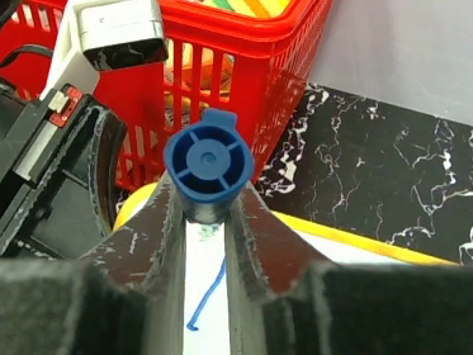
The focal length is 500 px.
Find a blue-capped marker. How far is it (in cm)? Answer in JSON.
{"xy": [207, 157], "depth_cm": 9.2}
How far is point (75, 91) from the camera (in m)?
0.239
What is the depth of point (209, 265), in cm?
24.3
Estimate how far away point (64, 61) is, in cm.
23.9
